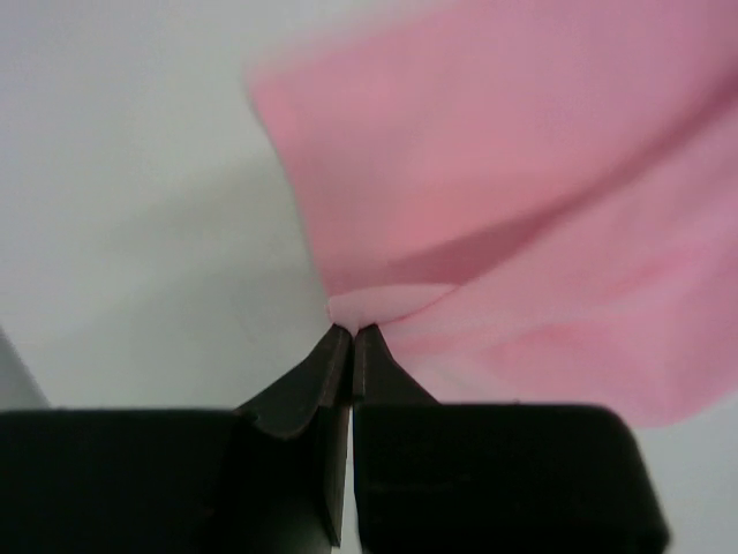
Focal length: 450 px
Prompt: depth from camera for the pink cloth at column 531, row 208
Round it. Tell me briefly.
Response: I'd say 24 cm.

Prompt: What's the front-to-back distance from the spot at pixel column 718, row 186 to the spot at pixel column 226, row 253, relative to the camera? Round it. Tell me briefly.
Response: Roughly 6 cm farther from the camera.

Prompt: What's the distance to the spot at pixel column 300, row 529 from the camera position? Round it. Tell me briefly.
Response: Somewhere near 6 cm.

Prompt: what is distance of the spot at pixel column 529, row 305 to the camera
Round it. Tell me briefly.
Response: It's 25 cm away.

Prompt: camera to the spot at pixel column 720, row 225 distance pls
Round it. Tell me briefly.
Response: Estimated at 23 cm.

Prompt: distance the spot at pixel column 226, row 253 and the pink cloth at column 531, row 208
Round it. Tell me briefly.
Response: 18 cm or so.

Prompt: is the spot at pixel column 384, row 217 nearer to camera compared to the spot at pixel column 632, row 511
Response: no

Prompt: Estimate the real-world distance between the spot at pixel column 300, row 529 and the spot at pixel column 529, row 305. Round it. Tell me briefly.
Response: About 21 cm, straight-line.

